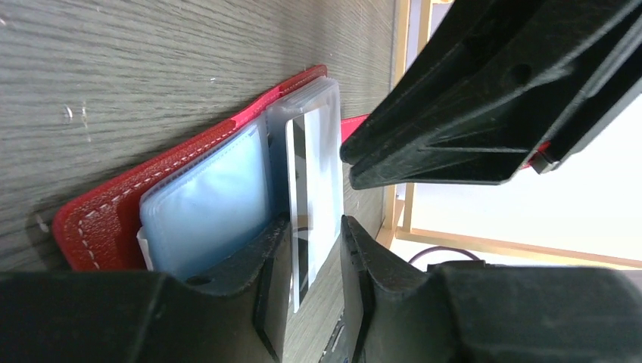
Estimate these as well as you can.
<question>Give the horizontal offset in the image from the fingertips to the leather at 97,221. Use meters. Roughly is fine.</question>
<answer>left 0.04 m</answer>
